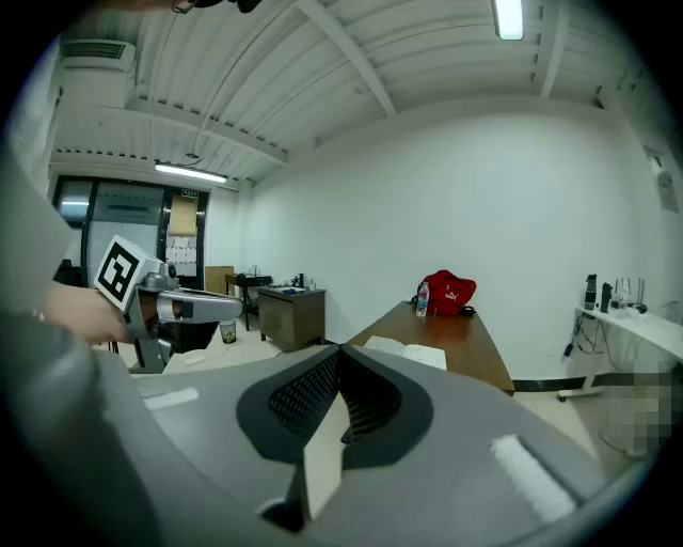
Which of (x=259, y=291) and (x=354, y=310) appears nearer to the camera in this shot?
(x=354, y=310)

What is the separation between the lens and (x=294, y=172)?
221.9cm

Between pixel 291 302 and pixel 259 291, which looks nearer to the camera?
pixel 291 302

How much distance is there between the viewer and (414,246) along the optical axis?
1.30 m

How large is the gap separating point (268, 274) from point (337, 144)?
2.21 meters

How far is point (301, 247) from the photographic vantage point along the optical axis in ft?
6.92

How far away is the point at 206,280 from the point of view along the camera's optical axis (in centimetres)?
272.2

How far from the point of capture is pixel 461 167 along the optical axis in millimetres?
1023

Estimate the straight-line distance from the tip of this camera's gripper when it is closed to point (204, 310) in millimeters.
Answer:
152

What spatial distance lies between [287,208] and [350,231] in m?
1.22

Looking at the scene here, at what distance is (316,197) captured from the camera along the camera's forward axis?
1.95m

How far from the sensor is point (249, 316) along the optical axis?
9.335 ft

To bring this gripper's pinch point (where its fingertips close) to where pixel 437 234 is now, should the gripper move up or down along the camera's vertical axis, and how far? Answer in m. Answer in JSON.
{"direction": "up", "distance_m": 0.338}

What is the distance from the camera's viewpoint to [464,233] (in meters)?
1.06

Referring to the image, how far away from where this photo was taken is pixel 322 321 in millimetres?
1880

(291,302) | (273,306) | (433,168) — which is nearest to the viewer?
(433,168)

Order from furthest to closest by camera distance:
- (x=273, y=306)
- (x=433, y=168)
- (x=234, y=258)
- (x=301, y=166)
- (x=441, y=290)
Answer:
(x=234, y=258) → (x=301, y=166) → (x=273, y=306) → (x=433, y=168) → (x=441, y=290)

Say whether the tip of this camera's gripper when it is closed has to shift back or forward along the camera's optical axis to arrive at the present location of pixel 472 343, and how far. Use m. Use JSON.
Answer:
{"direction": "forward", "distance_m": 0.431}

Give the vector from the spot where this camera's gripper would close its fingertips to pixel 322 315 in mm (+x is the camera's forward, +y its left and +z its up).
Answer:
(1768, 220, -497)

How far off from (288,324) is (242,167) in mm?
3061

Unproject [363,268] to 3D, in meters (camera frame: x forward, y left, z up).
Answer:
(1.594, -0.214, 0.008)

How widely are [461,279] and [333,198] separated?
1.53 metres

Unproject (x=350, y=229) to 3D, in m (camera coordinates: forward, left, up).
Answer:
(1.668, -0.091, 0.425)

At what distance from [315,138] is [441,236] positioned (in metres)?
2.15

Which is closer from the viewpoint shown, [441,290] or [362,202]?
[441,290]

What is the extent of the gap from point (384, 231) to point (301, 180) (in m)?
1.50

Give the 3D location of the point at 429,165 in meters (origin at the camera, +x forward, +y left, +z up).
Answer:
(1.175, -0.771, 0.919)
